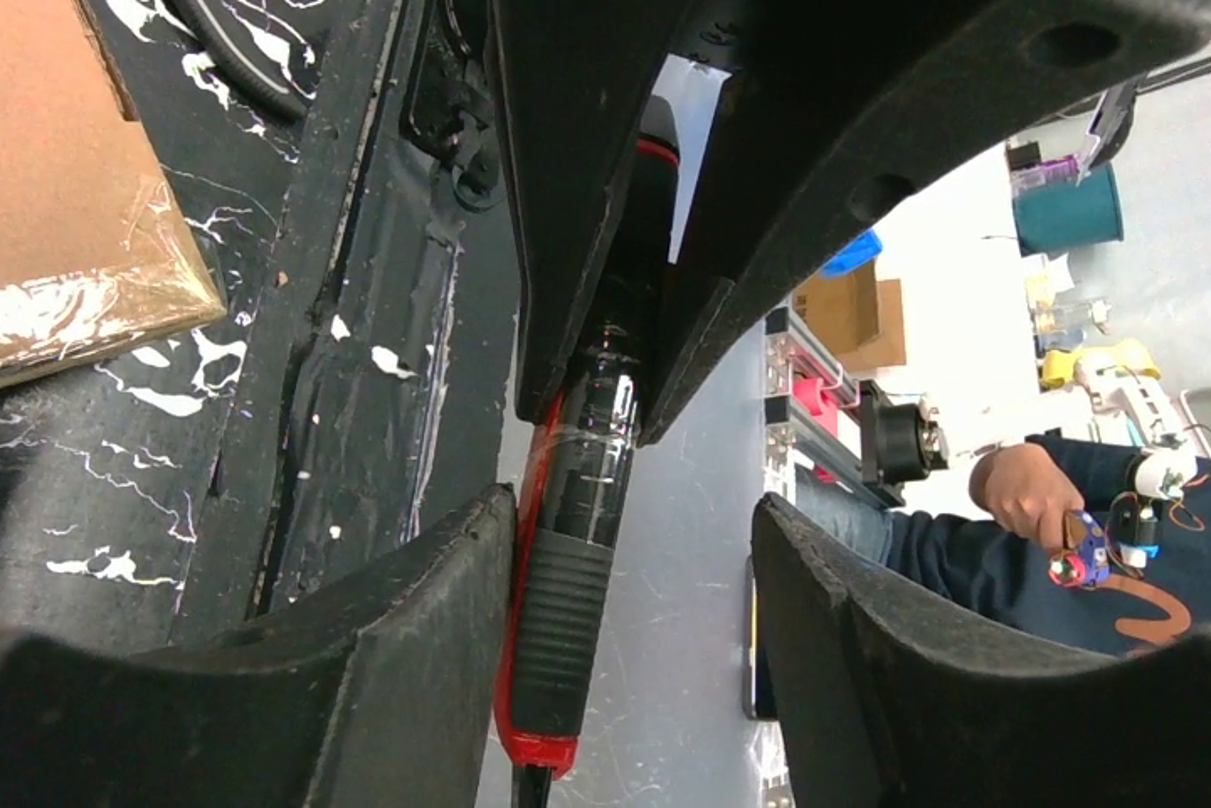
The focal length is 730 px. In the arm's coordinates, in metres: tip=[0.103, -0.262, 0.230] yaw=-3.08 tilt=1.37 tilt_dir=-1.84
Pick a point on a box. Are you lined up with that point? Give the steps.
Box: pixel (78, 278)
Where the gripper would land if lowered straight down: (128, 556)
Error right in the image: about -0.055 m
Error up in the image: about 0.069 m
Image right, in the arm's axes = (cos(yaw), sin(yaw)) = (cos(-3.08), sin(-3.08)) = (-0.998, -0.062)
Image up, in the arm's axes = (-sin(yaw), cos(yaw)) = (0.062, -0.998)
Move = error right * image right + error up * image up = -0.055 * (-0.998, -0.062) + 0.069 * (0.062, -0.998) = (0.059, -0.065) m
Goal = tip + move = (0.103, -0.262) + (0.059, -0.065) = (0.162, -0.327) m
Distance to move = sqrt(0.059^2 + (-0.065)^2) = 0.088 m
Lined up (within 0.02 m)? 0.088 >= 0.02, so no
